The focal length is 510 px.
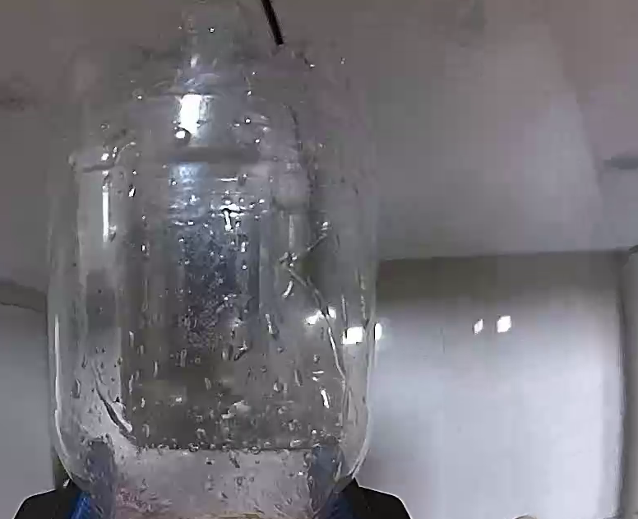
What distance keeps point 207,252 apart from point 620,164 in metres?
0.351

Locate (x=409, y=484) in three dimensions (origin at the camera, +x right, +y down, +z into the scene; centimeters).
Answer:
(14.2, 31.5, 67.1)

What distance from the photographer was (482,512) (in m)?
0.653

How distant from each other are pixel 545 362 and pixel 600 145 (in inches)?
18.44

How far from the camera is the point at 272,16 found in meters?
0.167

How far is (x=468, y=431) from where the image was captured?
0.677 meters

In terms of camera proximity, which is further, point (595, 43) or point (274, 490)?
point (595, 43)

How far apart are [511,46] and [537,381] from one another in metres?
0.601

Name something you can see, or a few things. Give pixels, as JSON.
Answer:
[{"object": "clear plastic bottle", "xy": [213, 298]}]

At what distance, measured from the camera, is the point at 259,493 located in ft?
0.304

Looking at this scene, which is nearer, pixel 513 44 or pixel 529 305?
pixel 513 44

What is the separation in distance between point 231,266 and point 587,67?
206 mm

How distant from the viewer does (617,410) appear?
658mm

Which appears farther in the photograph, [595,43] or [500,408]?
[500,408]

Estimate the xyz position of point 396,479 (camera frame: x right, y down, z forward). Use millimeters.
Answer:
(123, 309, 674)

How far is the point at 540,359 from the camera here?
0.685m

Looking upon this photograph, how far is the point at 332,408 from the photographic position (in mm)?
101

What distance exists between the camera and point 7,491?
0.546 m
